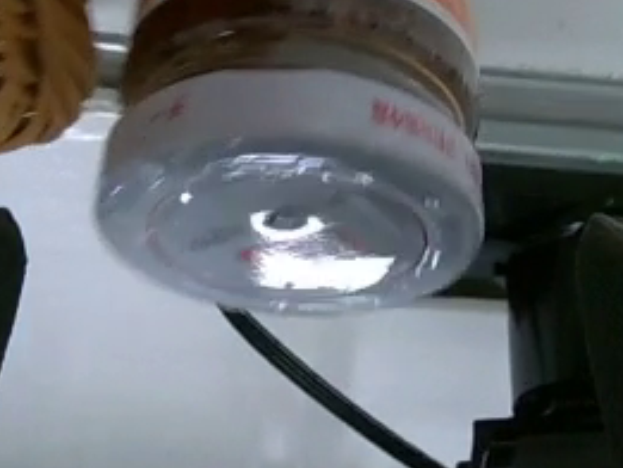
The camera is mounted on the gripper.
At what distance from the camera does the point at (87, 428) appear? No need to be exact.
Around 0.62 m
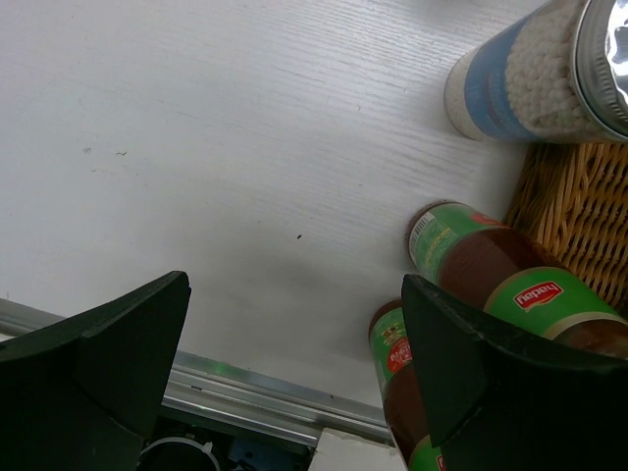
At what distance from the camera does the point at (439, 352) appear? No need to be exact.
Around 0.11 m
